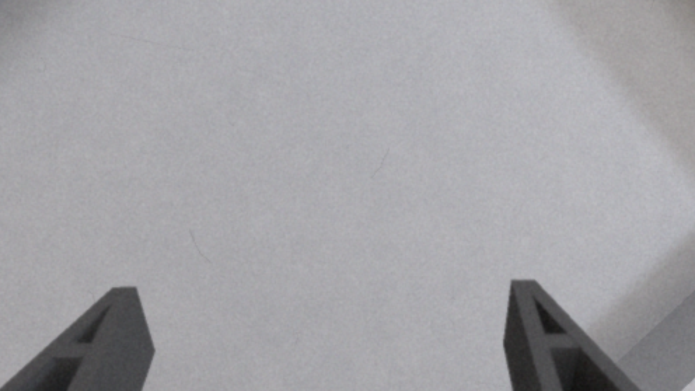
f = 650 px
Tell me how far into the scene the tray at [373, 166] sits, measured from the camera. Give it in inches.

7.2 in

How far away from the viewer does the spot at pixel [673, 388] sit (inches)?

6.8 in

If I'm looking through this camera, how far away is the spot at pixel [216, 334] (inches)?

7.5 in

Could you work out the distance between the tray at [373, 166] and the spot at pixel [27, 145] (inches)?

3.6 in

